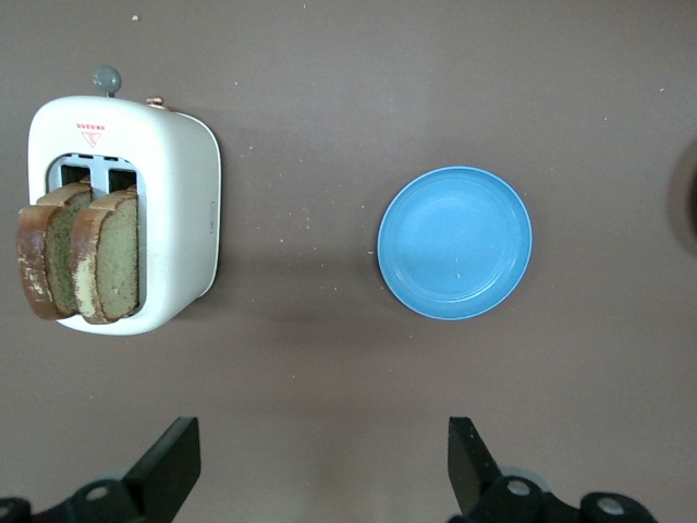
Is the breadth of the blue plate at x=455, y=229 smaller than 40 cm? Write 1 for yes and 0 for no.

1

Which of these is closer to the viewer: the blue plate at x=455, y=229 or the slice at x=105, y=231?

slice

